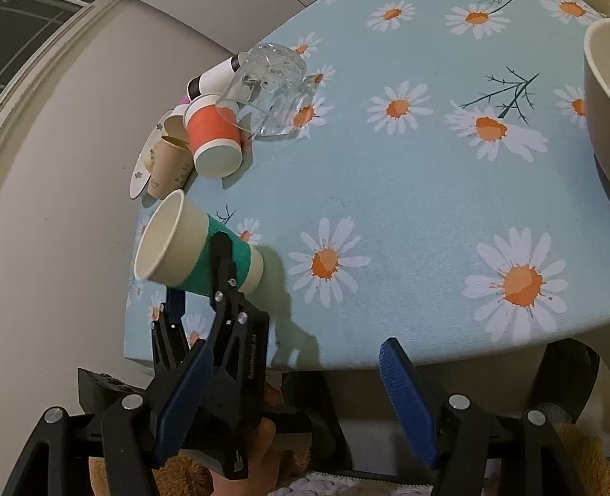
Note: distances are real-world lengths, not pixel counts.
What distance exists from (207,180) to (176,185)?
0.06 metres

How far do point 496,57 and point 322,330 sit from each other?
9.74 inches

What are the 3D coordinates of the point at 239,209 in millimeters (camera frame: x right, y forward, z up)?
(-69, 302, 42)

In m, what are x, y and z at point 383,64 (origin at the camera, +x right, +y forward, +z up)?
(0.072, 0.222, 0.168)

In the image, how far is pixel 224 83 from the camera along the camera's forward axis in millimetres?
335

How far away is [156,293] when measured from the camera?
401 mm

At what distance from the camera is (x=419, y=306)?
0.16 metres

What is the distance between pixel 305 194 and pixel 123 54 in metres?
1.27

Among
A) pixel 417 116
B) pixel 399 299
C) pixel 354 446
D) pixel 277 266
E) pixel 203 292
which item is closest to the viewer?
pixel 399 299

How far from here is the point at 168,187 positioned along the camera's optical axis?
39.3 centimetres

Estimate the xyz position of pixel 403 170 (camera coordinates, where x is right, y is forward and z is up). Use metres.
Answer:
(0.067, 0.187, 0.053)

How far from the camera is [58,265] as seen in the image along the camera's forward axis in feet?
1.91

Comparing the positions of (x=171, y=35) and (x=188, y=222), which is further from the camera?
(x=171, y=35)

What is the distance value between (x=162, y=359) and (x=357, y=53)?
35.0 cm

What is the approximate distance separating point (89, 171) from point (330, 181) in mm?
867

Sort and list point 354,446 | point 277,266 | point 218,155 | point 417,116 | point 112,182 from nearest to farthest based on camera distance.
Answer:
1. point 417,116
2. point 277,266
3. point 218,155
4. point 354,446
5. point 112,182

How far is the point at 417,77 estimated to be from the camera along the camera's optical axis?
0.640 feet

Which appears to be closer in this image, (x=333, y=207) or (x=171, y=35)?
(x=333, y=207)

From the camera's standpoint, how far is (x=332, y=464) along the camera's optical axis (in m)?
0.50

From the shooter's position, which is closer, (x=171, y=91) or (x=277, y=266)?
(x=277, y=266)

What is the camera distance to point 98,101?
30.04 inches

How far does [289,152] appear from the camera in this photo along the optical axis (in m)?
0.27

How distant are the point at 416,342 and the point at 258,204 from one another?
0.20 meters
